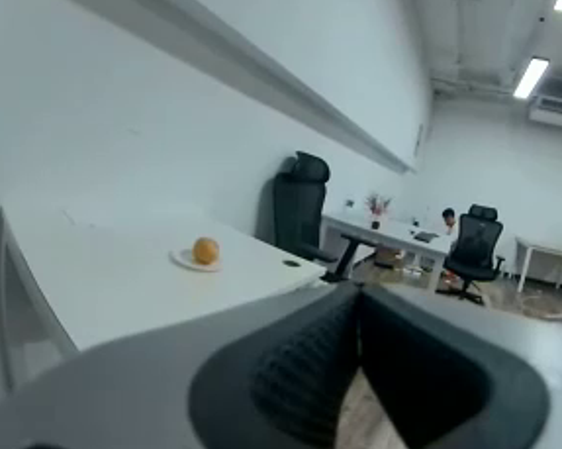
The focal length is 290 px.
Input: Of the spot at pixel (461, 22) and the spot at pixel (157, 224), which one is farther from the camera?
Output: the spot at pixel (461, 22)
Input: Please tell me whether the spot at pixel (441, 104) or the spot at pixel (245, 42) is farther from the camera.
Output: the spot at pixel (441, 104)
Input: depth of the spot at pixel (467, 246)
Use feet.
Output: 9.5 ft
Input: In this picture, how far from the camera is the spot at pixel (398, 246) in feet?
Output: 6.3 ft
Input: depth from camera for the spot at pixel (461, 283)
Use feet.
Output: 11.2 ft
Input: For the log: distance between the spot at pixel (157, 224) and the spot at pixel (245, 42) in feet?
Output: 2.4 ft
